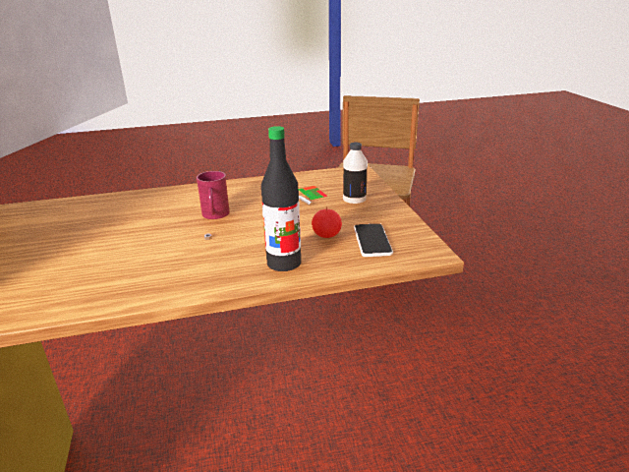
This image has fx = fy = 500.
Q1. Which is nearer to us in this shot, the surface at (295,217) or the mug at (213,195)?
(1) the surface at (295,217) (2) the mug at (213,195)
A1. 1

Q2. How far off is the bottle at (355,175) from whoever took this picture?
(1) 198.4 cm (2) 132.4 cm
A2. 2

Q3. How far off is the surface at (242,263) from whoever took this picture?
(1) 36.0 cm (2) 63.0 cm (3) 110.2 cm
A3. 3

